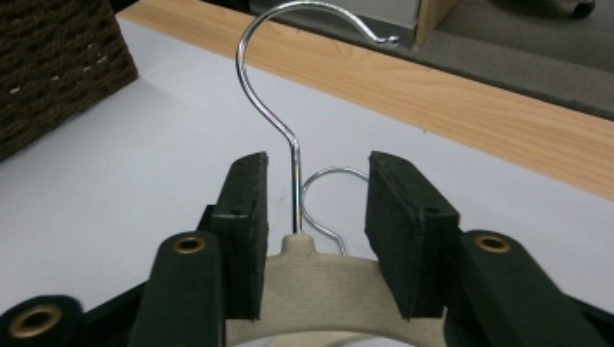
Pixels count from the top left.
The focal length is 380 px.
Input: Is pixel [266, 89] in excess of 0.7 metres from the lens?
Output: Nope.
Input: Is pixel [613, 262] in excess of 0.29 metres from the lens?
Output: Nope.
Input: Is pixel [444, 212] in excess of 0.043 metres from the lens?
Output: Yep.
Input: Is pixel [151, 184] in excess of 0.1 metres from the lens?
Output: Yep.
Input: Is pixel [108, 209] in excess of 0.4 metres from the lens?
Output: Nope.
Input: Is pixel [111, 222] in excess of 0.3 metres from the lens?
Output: Nope.
